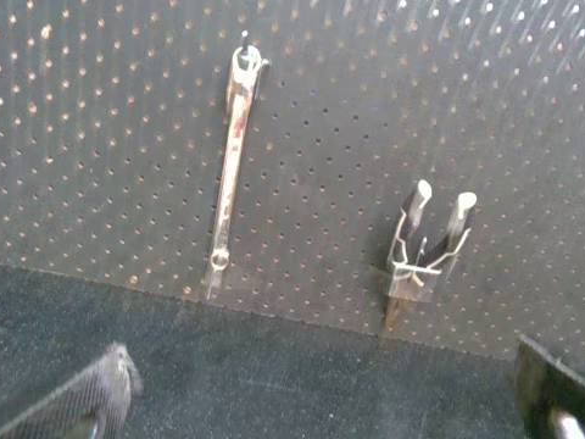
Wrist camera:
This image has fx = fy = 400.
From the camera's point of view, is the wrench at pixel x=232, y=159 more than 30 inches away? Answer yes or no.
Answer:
no
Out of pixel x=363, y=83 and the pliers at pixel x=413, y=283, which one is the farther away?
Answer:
the pliers at pixel x=413, y=283
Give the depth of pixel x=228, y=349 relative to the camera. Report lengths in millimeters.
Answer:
roughly 370 millimeters
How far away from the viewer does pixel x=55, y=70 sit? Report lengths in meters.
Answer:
roughly 0.324 meters
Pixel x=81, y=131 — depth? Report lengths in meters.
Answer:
roughly 0.339 meters
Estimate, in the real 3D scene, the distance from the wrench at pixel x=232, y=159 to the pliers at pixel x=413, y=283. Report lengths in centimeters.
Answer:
roughly 21.1 centimeters
